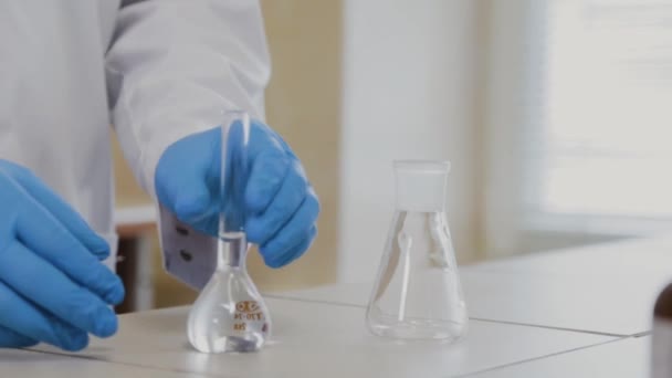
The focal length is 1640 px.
> How far does the erlenmeyer flask rim at (422, 166) extend at its longest? Round it.
4 centimeters
> How far off is the erlenmeyer flask rim at (422, 166) from whoever took this picture? Round it.
101 centimeters
> Checking: how far is the glass volumetric flask at (231, 280) from my camera right now? Round it.
99 centimeters
> How much is the width of the blue latex glove at (262, 191)? Round it.
11 centimeters
> Could you estimate how far the blue latex glove at (262, 191) is from the camera? Round it.
102 centimeters
> What's the end-to-end length of the glass volumetric flask at (231, 280)? Round it.
14 centimeters
